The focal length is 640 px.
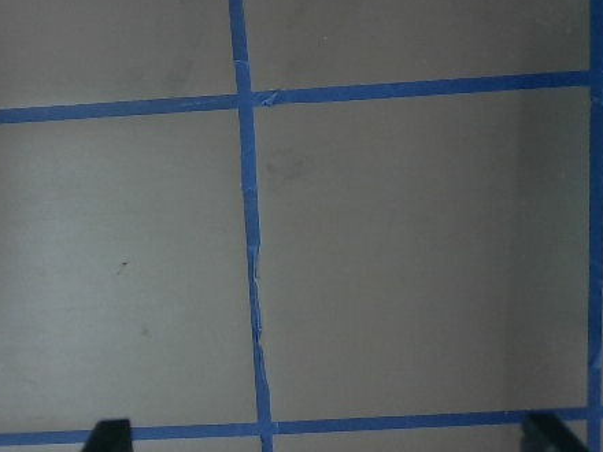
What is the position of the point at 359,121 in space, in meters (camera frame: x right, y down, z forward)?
(0.040, -0.071, 0.433)

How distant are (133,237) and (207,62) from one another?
0.437ft

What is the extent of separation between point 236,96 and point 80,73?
108mm

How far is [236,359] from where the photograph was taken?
18.29 inches

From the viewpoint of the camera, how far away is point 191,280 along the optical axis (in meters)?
0.453

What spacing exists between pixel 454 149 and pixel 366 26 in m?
0.102

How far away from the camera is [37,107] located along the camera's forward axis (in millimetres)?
430

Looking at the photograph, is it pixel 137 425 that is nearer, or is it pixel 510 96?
pixel 510 96

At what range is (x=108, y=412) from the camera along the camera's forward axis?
0.472m

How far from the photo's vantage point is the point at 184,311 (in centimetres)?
45.8

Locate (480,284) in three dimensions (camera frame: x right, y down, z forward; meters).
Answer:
(0.125, 0.041, 0.455)

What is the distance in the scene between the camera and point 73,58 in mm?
424

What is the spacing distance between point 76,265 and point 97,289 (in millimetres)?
24

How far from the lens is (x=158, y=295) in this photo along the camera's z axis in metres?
0.455

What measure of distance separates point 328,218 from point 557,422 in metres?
0.310

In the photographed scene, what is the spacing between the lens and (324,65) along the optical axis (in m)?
0.426

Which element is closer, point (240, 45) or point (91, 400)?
point (240, 45)

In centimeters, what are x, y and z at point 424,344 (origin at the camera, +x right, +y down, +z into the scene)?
(8.7, 8.4, 46.3)

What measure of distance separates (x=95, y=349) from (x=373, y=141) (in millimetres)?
250

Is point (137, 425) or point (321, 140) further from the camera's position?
point (137, 425)

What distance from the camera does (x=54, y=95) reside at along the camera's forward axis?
428 millimetres
